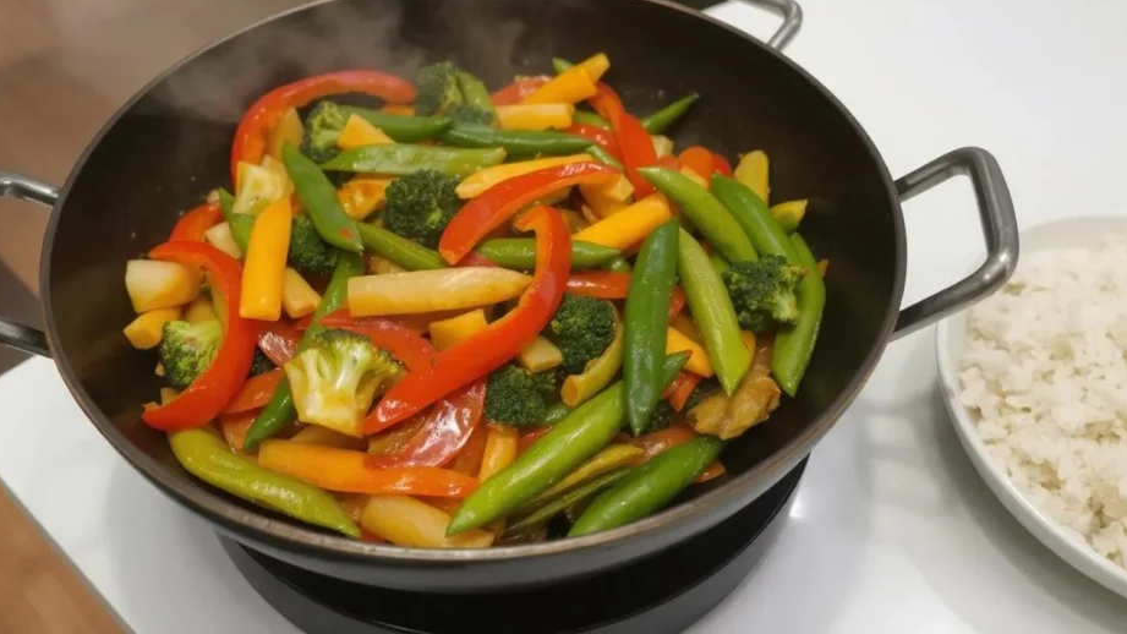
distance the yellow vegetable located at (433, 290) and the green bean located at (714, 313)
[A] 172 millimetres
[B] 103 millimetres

B

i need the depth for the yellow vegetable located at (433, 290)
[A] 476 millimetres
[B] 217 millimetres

A

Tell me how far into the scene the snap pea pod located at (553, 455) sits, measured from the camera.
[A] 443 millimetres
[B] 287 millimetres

A

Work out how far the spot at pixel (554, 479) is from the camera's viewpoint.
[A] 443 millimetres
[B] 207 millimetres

A

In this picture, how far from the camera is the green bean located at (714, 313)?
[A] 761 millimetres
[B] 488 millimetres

B

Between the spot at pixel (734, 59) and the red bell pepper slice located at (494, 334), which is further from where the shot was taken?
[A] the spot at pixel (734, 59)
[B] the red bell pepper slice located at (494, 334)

A

